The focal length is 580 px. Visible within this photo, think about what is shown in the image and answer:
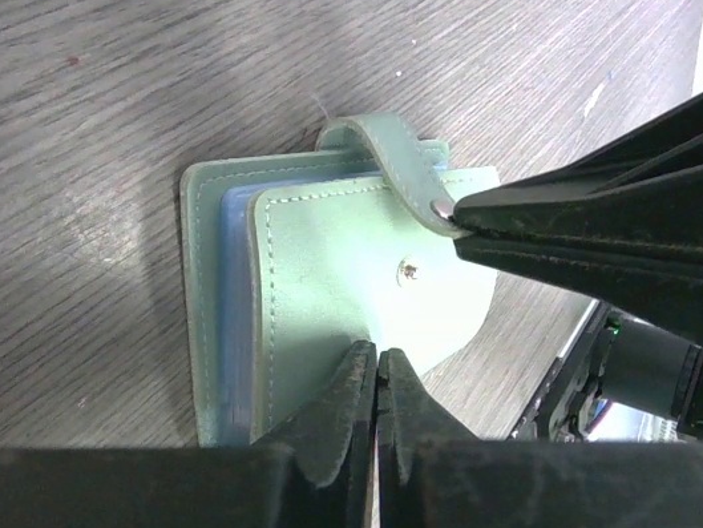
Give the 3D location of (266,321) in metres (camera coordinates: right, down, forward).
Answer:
(-0.017, 0.012, 0.119)

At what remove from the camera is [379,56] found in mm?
164

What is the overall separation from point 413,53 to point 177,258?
0.10 m

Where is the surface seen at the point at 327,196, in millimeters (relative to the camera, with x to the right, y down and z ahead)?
(-5, -15, 127)

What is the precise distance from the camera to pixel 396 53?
0.558ft

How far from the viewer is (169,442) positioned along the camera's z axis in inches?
5.29

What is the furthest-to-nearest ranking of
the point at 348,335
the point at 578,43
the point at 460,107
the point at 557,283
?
the point at 578,43 → the point at 460,107 → the point at 348,335 → the point at 557,283

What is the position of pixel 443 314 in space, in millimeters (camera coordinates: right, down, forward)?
(28, 15, 173)

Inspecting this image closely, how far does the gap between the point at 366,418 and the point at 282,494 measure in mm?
60

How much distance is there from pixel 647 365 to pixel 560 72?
225 mm

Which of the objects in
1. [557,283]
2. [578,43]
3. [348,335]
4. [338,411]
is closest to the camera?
[338,411]

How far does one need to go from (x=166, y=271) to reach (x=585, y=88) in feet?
0.85

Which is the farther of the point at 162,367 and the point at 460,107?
the point at 460,107

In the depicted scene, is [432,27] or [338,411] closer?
[338,411]

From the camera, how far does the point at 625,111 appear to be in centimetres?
37.1

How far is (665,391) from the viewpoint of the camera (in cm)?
37.6

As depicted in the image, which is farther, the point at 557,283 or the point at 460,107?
the point at 460,107

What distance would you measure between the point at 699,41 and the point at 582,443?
1.975ft

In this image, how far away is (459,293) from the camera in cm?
17.8

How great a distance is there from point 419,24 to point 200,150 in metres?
0.09

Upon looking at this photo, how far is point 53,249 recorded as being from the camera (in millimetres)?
105

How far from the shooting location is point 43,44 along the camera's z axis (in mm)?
97

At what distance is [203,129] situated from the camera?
0.12 metres
